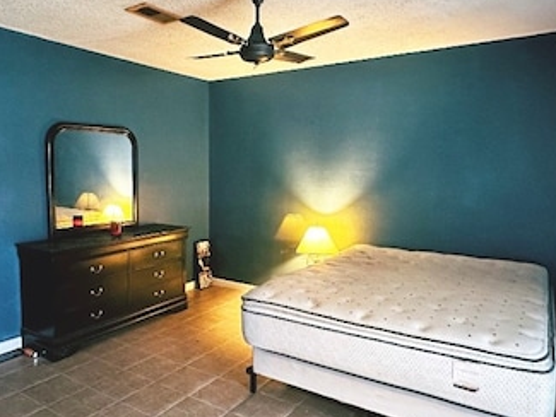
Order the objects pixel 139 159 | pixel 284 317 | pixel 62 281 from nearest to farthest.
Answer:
pixel 284 317, pixel 62 281, pixel 139 159

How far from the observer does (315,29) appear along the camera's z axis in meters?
2.56

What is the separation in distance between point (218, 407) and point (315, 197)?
260 centimetres

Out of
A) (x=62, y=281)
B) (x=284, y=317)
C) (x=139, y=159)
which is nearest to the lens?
(x=284, y=317)

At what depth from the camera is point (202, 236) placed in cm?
539

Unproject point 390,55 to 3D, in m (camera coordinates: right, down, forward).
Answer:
(1.03, -1.46, 4.27)

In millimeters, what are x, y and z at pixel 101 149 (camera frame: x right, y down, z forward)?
(-1726, -571, 3969)

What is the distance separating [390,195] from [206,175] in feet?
7.47

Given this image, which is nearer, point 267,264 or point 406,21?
point 406,21

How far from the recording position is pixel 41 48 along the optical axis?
133 inches

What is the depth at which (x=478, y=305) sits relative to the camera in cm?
262

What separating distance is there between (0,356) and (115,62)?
282 cm

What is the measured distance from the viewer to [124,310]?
3.75 metres

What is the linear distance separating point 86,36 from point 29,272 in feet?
6.54

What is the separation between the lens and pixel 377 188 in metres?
4.46

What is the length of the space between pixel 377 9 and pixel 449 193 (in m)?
1.87

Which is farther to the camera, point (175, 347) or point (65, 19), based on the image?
point (175, 347)

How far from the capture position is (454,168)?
410 centimetres

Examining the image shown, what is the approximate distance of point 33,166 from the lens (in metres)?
3.40

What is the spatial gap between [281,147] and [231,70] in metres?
1.03

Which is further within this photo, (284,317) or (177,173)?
(177,173)

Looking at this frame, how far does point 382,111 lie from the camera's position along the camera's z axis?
437 centimetres

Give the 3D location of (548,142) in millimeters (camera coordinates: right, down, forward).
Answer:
(2112, -530, 3746)
